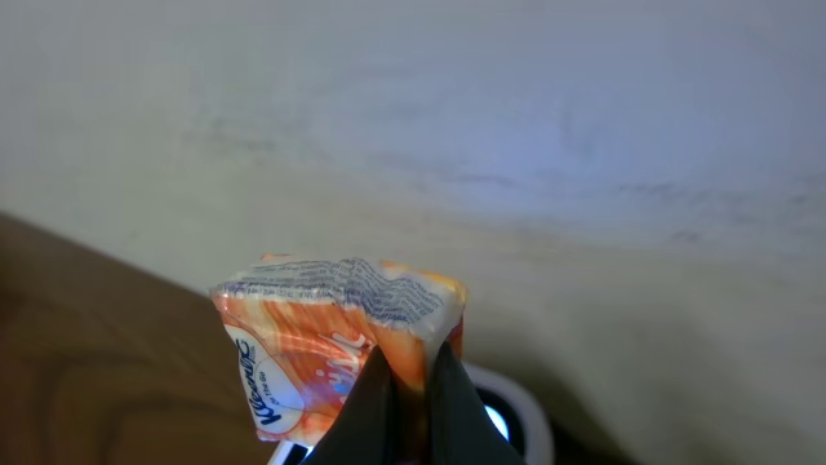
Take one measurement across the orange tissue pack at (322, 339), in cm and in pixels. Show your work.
Real span ≈ 6.6 cm
Opposite edges: (239, 367), (466, 291)
Span in pixels = √((466 − 239)² + (367 − 291)²) = 239 px
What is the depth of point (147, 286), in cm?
39.0
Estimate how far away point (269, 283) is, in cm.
10.9
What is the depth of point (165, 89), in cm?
24.4
